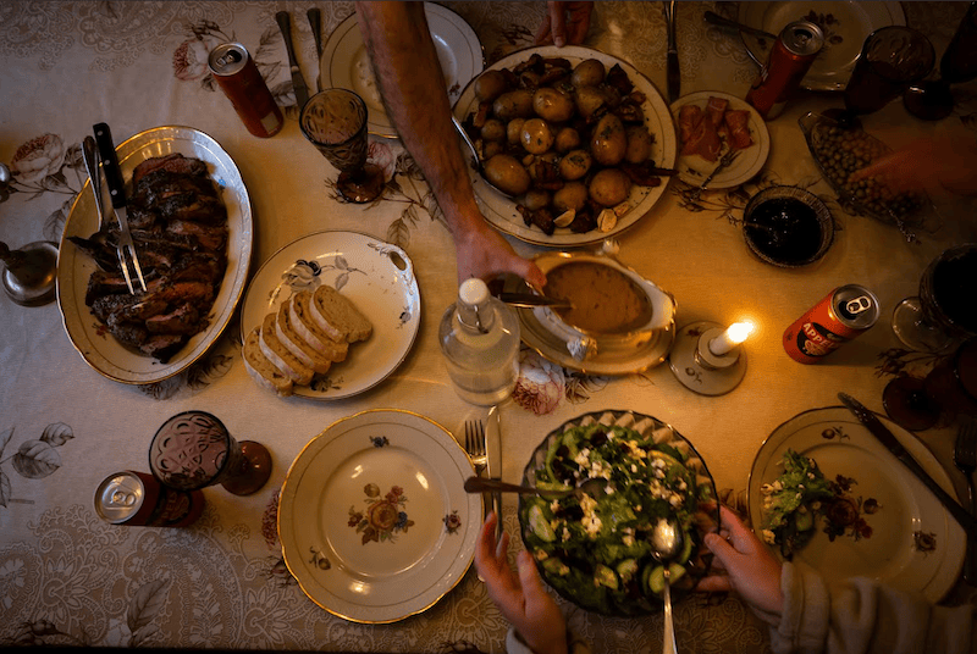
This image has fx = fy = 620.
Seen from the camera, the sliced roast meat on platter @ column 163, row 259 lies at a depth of 780mm.
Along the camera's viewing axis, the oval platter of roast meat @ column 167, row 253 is 786mm out.
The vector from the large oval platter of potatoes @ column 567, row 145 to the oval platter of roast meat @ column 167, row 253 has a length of 522mm.
